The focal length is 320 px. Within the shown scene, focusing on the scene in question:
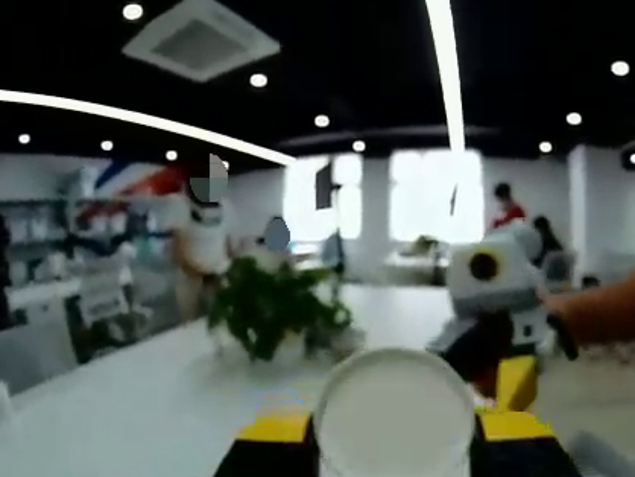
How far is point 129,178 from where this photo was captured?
483.5 centimetres

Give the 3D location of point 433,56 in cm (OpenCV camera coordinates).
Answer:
(106.7, -189.5, 278.7)

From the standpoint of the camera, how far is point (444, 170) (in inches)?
204.57

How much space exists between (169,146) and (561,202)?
6899 millimetres

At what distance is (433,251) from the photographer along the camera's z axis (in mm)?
4155

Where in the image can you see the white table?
(125, 433)

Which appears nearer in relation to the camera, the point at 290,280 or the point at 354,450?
the point at 354,450

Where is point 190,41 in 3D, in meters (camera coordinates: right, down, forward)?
(-1.000, -1.431, 1.925)

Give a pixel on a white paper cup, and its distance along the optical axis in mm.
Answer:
(394, 423), 88 mm

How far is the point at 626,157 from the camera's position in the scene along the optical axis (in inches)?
118.65

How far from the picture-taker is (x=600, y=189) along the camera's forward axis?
326.3cm

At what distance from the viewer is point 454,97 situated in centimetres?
310.4

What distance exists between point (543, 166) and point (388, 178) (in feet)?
9.03

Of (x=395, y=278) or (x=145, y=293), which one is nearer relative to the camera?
(x=145, y=293)

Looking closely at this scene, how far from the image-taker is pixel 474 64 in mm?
2740

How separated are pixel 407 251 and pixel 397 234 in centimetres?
140.0

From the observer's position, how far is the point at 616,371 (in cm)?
163.9

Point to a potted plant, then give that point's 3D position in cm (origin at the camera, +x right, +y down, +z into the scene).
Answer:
(268,304), at (-12.2, 15.6, 76.8)

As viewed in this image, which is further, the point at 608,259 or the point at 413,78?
the point at 413,78

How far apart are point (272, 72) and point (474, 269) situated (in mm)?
3659
